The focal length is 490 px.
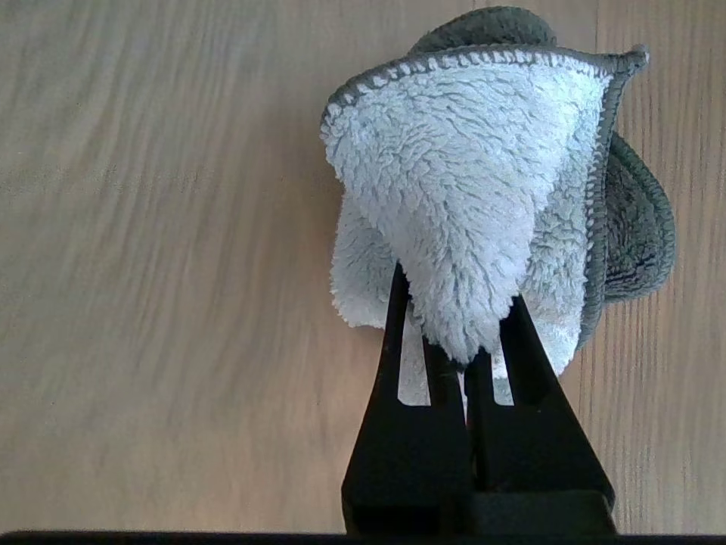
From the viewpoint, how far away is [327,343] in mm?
217

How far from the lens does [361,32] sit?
0.664ft

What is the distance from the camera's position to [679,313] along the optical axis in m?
0.237

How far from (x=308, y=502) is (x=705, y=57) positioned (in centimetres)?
27.7

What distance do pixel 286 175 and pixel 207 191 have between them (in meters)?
0.032

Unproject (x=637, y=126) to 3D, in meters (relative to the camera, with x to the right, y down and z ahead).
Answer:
(0.127, -0.068, 0.216)

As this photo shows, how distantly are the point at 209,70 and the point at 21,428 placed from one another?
0.163m

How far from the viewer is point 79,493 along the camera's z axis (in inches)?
8.36

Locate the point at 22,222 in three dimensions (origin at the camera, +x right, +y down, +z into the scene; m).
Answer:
(-0.134, -0.020, 0.206)

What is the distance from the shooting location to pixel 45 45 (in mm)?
204

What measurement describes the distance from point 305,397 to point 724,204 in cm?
22.4

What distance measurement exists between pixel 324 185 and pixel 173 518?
157 millimetres

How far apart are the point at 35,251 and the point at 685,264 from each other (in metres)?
0.292

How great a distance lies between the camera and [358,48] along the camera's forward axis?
0.203 m

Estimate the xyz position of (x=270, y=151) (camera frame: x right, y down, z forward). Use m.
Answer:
(-0.038, -0.051, 0.209)

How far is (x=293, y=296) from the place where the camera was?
0.704 ft

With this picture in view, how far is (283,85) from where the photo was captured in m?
0.204

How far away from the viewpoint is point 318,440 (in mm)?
222
